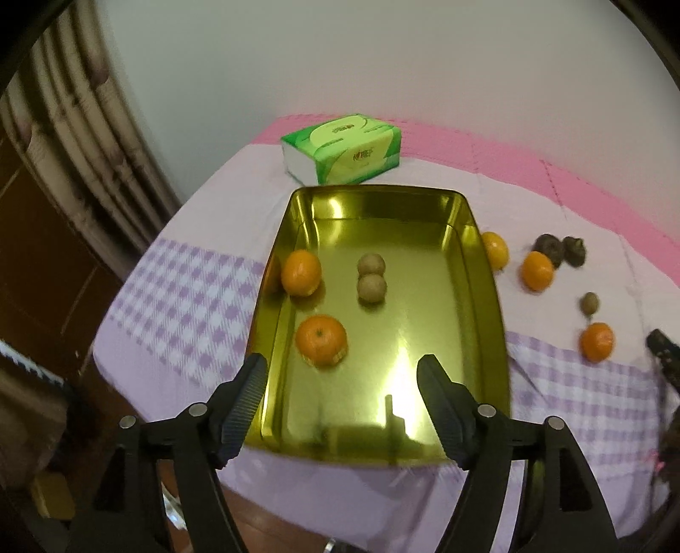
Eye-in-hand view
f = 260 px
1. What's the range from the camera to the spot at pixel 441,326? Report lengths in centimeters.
21.2 cm
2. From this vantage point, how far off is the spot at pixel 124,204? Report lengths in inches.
27.7 in
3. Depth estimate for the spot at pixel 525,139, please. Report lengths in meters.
0.345 m
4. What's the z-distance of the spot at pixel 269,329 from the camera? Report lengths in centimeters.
20.4 cm
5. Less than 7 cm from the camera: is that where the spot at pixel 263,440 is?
No
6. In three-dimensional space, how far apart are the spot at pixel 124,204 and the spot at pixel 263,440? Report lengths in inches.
40.5 in
